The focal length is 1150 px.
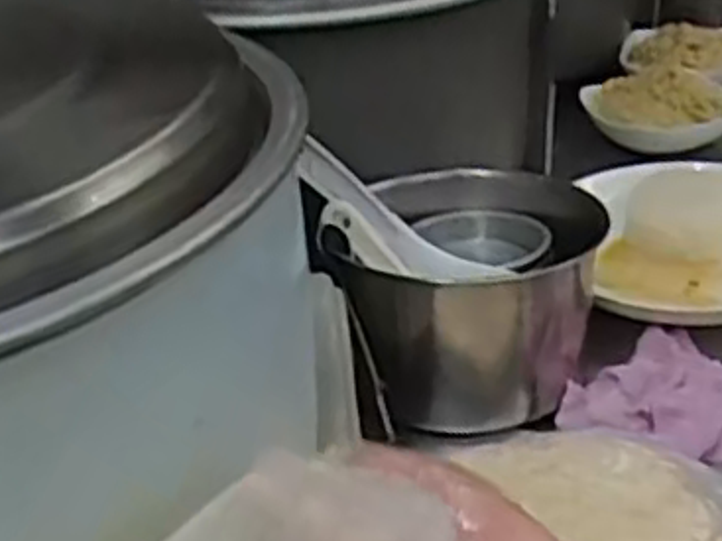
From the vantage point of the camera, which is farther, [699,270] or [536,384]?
[699,270]

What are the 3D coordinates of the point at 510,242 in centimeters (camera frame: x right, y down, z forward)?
(10.9, -2.0, 83.6)

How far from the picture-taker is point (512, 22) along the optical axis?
2.850 feet

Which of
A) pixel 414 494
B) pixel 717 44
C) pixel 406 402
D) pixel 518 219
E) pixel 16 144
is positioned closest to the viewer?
pixel 414 494

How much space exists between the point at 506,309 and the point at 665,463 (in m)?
0.14

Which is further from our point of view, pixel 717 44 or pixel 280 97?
pixel 717 44

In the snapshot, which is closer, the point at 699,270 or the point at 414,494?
the point at 414,494

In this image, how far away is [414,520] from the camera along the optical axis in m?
0.42

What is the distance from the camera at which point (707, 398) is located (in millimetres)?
732

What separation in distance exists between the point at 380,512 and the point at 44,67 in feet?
0.85

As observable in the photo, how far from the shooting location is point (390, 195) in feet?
2.77

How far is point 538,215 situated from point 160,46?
1.202ft

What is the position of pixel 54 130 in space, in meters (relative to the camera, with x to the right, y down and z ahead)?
(-0.139, -0.064, 0.538)

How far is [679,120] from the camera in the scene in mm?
1107

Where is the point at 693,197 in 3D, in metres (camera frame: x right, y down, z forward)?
(0.289, -0.063, 0.981)

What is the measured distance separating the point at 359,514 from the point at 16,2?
27.7cm

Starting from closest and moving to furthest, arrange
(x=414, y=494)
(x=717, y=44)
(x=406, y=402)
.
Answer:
(x=414, y=494) → (x=406, y=402) → (x=717, y=44)

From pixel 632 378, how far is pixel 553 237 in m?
0.11

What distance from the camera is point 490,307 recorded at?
28.45 inches

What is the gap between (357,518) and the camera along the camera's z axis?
42.5 centimetres

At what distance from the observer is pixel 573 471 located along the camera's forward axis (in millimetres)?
658

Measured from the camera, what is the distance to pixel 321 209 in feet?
2.56

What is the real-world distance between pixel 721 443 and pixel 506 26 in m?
0.35
